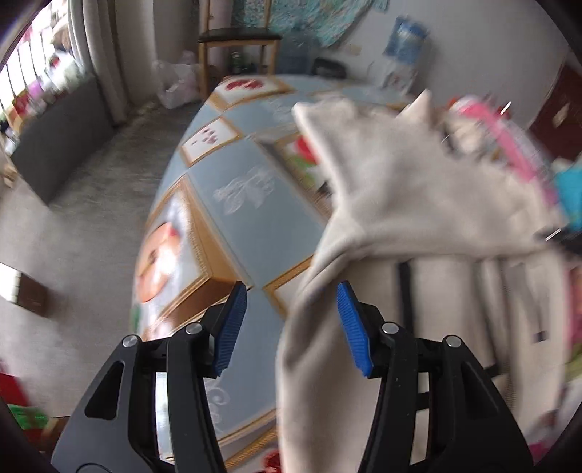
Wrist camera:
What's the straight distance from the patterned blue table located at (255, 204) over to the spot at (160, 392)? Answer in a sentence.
Measured in 3D, the distance from the patterned blue table located at (255, 204) to the spot at (160, 392) is 16.2cm.
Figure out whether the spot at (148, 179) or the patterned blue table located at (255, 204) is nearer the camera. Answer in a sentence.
Out of the patterned blue table located at (255, 204) and the spot at (148, 179), closest to the camera is the patterned blue table located at (255, 204).
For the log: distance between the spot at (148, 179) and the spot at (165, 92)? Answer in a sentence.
A string stretched from the spot at (148, 179) to the spot at (165, 92) would measure 63.4cm.
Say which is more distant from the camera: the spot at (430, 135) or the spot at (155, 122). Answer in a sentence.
Of the pair the spot at (430, 135) and the spot at (155, 122), the one farther out is the spot at (155, 122).
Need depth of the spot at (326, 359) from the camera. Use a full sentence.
The distance from the camera to the spot at (326, 359) comes out to 12.6cm.
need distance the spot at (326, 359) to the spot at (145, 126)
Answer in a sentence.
A straight line from the spot at (326, 359) to the spot at (145, 126) would be 134.5cm long.
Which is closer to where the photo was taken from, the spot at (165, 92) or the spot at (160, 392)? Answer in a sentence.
Between the spot at (165, 92) and the spot at (160, 392), the one closer to the camera is the spot at (160, 392).
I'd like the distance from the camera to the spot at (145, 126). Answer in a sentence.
The distance between the lens and the spot at (145, 126) is 94.1cm.
